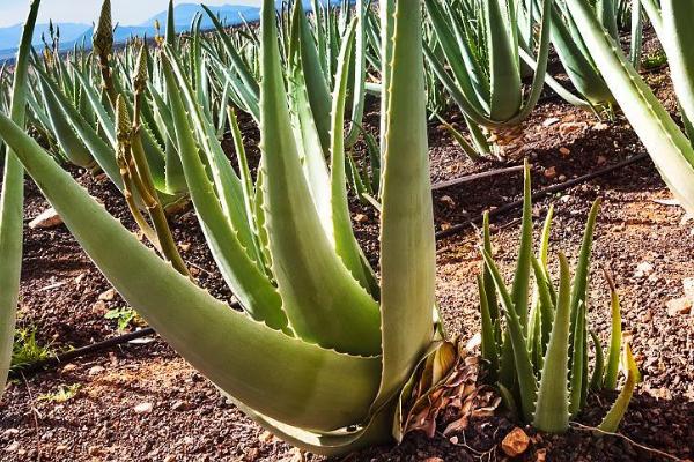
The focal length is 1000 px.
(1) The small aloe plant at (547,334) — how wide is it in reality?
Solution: Approximately 20.7 cm.
